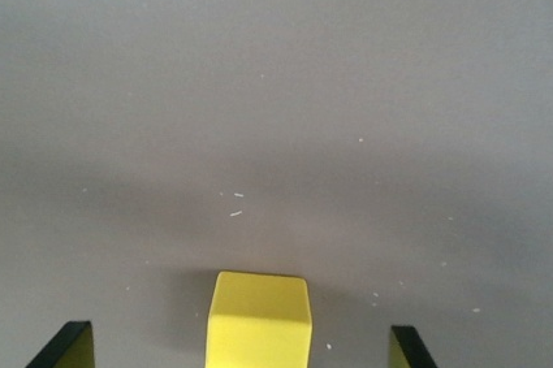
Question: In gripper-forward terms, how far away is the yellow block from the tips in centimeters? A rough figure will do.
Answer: 8 cm

